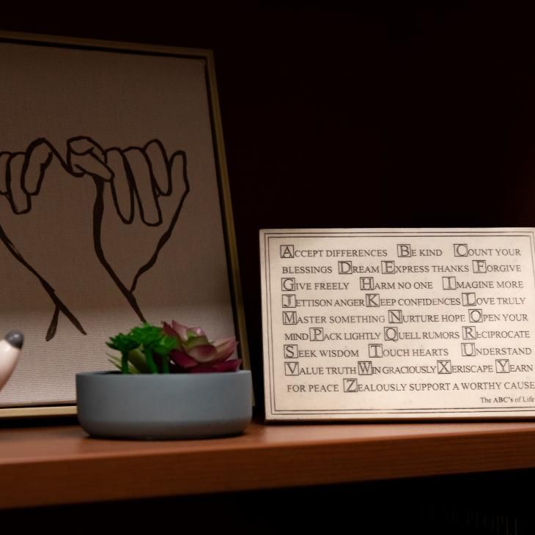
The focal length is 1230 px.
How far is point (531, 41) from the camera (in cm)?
129.2
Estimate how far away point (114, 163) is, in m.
1.243
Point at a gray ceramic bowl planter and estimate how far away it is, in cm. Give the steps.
Position in the image: (164, 404)
Opposite edges: (78, 405), (251, 404)
Apparent span = sqrt((251 - 78)^2 + (405 - 404)^2) = 173 px
True span: about 14.2 cm
Depth = focal length * true span / apparent span = 1230 * 14.2 / 173 = 101.0 cm
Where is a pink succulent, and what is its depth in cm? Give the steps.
Position in the image: (201, 350)
Opposite edges: (163, 330), (239, 366)
Apparent span = sqrt((239 - 163)^2 + (366 - 330)^2) = 84 px
True span: about 7.1 cm
Depth = focal length * true span / apparent span = 1230 * 7.1 / 84 = 104.0 cm
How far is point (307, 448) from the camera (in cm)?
98.2
